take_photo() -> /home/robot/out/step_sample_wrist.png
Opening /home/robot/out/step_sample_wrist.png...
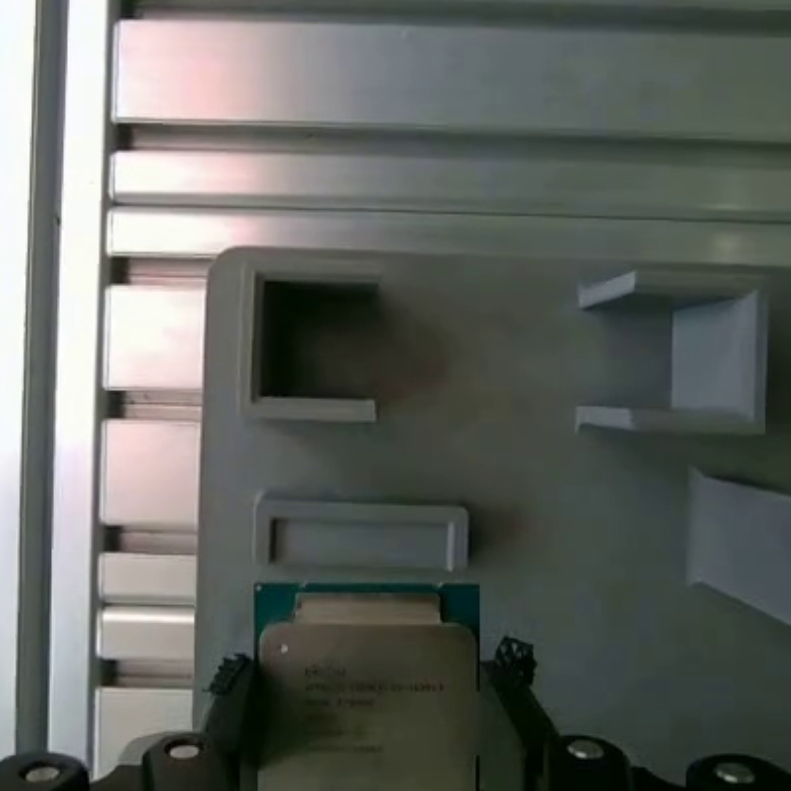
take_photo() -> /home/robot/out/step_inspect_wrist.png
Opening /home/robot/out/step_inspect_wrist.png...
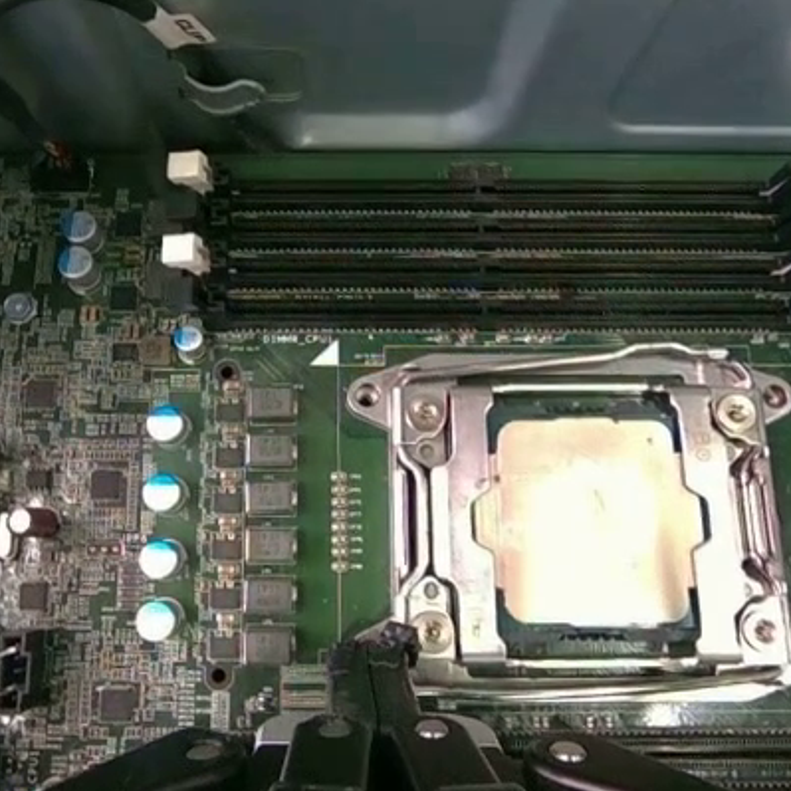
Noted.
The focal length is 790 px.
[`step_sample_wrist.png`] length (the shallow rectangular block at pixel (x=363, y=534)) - 2 inches
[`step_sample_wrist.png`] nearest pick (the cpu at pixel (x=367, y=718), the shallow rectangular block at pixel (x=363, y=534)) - the cpu
